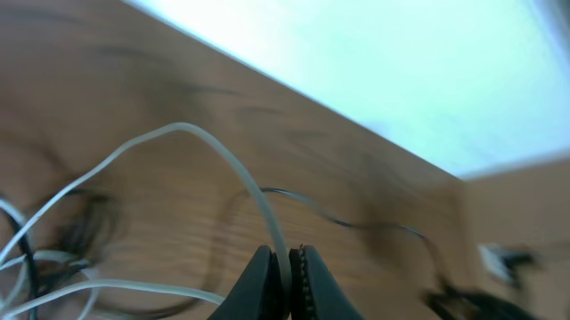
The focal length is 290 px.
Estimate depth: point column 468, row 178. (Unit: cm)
92.7
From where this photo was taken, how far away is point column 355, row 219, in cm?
57.2
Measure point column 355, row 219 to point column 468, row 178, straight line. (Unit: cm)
57.4
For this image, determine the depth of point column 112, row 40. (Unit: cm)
37.2
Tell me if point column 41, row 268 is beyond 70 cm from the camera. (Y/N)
N
